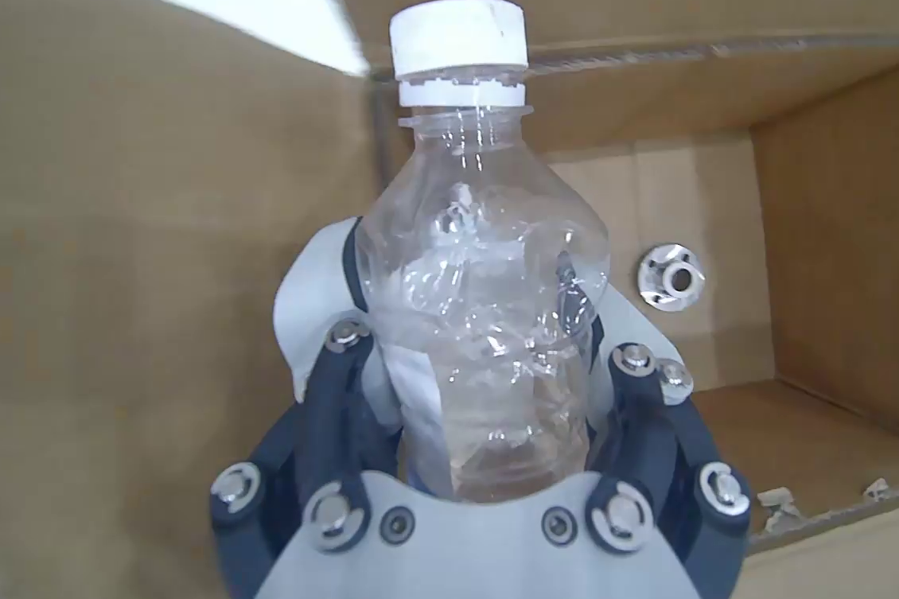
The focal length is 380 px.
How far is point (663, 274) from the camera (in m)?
0.31
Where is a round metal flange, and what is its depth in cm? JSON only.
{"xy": [671, 278], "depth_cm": 31.3}
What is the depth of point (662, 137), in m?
0.31
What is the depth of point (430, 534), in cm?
5.6
